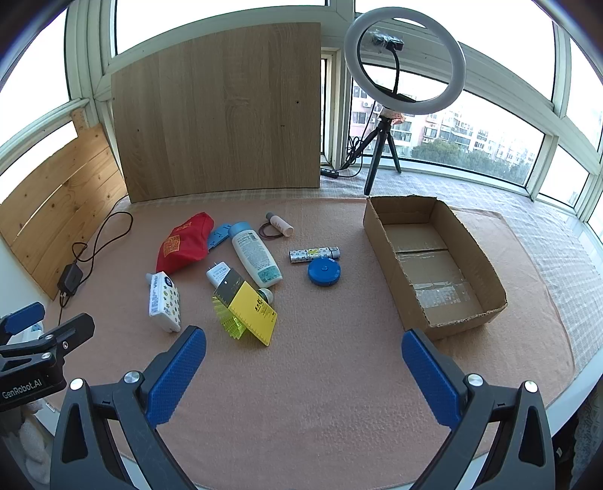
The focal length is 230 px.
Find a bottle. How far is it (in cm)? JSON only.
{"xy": [250, 249], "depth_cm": 35.9}
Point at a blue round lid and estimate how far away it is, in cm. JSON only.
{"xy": [323, 269], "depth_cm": 34.7}
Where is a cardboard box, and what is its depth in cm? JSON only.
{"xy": [444, 285], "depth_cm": 33.1}
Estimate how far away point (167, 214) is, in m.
0.48
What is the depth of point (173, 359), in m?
0.07
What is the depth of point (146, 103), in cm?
37.4
